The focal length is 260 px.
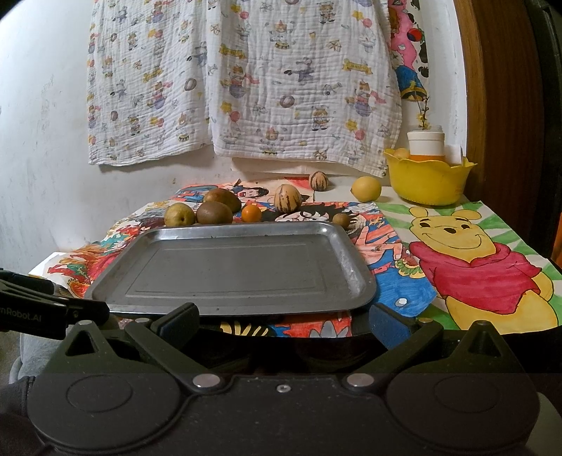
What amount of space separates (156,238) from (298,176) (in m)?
0.412

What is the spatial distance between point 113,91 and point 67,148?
37.7cm

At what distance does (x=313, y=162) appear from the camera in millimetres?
640

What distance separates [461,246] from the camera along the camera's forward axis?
0.331 m

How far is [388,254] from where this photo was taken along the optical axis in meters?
0.294

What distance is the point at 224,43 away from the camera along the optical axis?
19.61 inches

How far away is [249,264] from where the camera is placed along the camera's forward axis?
12.36 inches

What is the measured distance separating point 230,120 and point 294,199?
0.920 feet

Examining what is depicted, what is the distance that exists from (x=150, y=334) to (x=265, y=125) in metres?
0.618

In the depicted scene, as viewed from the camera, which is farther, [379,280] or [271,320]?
[379,280]

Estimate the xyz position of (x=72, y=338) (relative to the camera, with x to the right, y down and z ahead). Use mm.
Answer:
(-68, 31, 60)

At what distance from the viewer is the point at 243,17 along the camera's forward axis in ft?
1.592

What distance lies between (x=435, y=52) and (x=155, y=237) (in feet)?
2.544

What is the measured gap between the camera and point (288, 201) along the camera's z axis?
0.475 metres

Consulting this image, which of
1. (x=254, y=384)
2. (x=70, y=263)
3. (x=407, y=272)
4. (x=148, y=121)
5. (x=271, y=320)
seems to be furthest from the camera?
(x=148, y=121)

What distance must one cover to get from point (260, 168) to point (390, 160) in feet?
1.078

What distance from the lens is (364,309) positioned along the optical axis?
0.221 meters

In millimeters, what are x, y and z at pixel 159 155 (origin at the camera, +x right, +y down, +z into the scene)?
(-369, -256, 688)

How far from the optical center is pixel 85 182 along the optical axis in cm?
79.8

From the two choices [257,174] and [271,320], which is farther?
[257,174]

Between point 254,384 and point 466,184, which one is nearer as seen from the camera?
point 254,384

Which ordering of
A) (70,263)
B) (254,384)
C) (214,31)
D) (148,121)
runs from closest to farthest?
1. (254,384)
2. (70,263)
3. (214,31)
4. (148,121)

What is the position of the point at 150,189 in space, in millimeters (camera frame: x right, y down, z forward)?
(-435, -172, 763)
